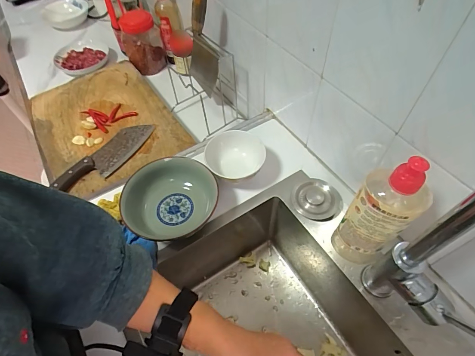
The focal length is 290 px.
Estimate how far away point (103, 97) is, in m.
0.718
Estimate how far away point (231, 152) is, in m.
0.518
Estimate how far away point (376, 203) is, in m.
0.342
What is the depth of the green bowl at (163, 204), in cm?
50.4
